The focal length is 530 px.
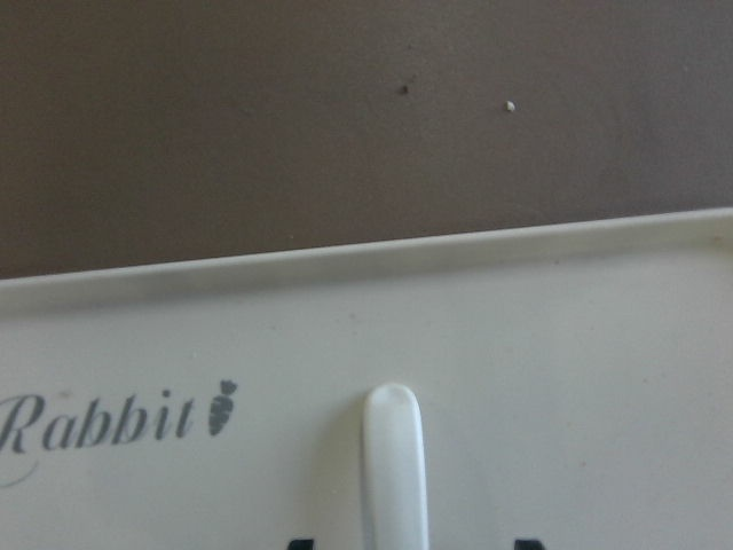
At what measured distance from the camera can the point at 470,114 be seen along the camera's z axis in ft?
0.603

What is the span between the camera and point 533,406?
16.6 centimetres

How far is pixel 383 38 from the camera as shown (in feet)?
0.619

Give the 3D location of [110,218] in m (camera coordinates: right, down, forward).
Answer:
(-0.087, -0.019, 0.180)

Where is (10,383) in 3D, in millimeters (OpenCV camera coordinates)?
(-115, 35, 170)

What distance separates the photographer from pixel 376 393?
16.8 cm

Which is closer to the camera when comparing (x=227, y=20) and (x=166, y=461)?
(x=166, y=461)

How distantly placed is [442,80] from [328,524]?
151mm

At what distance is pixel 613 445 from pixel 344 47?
16.0 centimetres

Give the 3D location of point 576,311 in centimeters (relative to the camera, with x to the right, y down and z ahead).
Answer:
(6.7, 1.2, 17.1)

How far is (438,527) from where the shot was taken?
0.161 m

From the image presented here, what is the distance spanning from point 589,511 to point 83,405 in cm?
16.1

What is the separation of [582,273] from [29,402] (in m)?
0.183

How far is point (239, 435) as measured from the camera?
0.545 ft

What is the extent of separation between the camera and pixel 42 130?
18.5cm

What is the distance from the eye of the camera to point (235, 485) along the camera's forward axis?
164 mm

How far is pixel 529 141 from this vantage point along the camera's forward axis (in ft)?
0.597

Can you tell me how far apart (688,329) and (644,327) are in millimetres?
14

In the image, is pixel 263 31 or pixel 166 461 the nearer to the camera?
pixel 166 461

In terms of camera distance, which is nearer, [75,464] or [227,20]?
[75,464]

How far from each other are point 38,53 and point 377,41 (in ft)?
0.400
